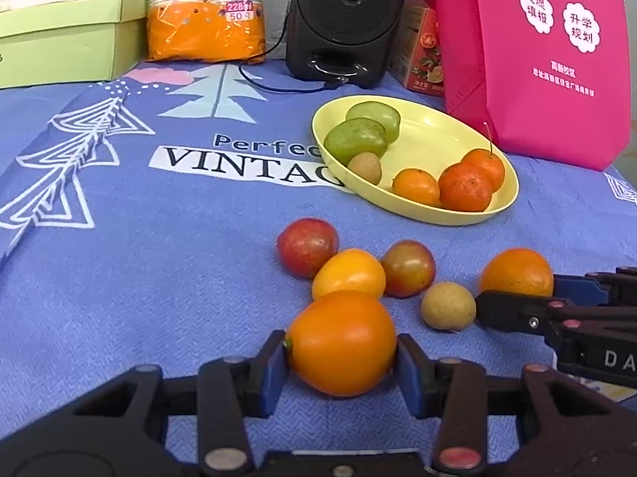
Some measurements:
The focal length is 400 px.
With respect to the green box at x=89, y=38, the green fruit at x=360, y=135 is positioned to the right in the frame.
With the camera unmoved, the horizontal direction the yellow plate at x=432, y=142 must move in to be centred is left.
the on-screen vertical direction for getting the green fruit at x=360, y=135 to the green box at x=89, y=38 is up
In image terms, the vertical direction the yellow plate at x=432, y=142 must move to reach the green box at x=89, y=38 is up.
